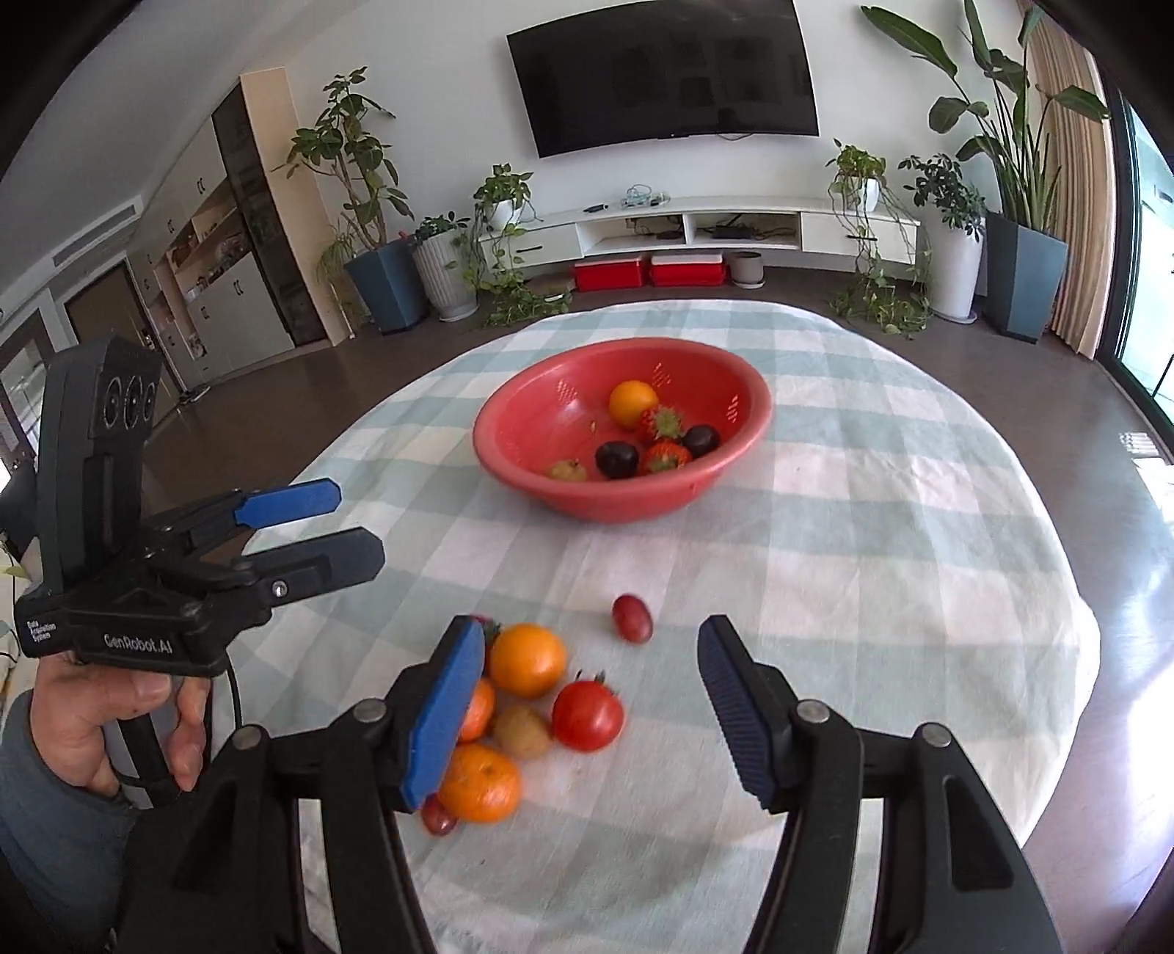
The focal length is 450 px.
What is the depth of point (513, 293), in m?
2.015
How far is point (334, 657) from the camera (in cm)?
24.9
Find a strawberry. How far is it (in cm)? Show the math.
Pixel: (658, 422)
Edge pixels: (636, 427), (681, 420)
Size in the image = √((681 - 636)² + (427 - 420)²) = 46 px
True size ≈ 3.3 cm
Distance = focal length × true size / size in the image = 450 × 3.3 / 46 = 32.3 cm
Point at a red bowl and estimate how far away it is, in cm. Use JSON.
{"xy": [548, 415], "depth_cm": 35.4}
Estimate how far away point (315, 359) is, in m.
2.599
